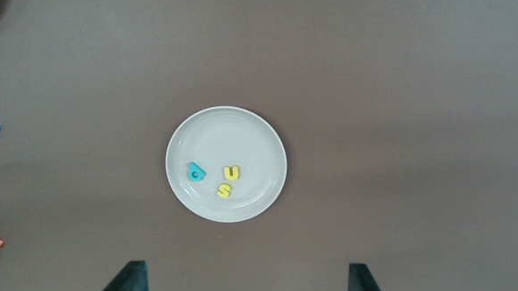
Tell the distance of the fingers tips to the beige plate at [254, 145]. About 41.5 centimetres.
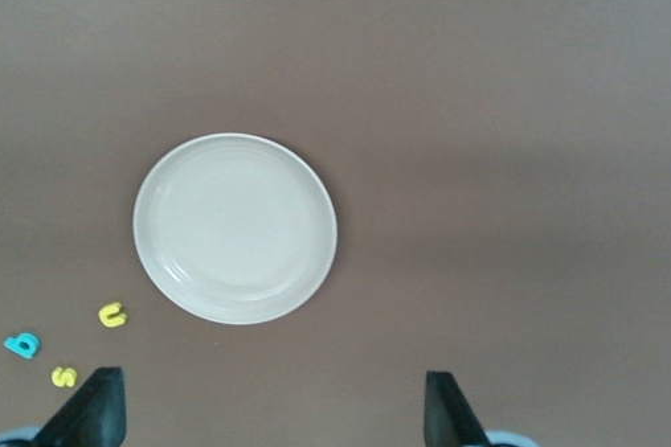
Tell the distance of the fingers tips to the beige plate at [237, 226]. About 36.2 centimetres.
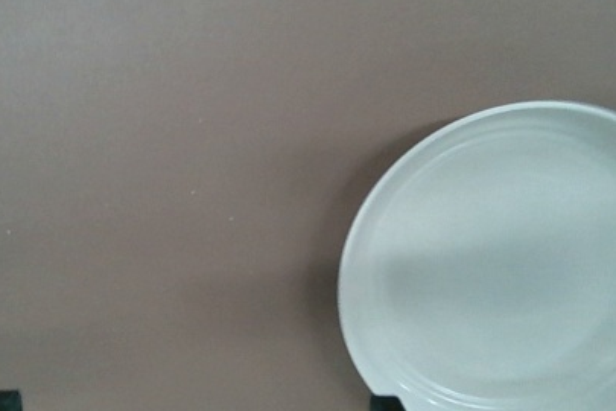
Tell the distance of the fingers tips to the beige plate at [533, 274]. About 24.2 centimetres.
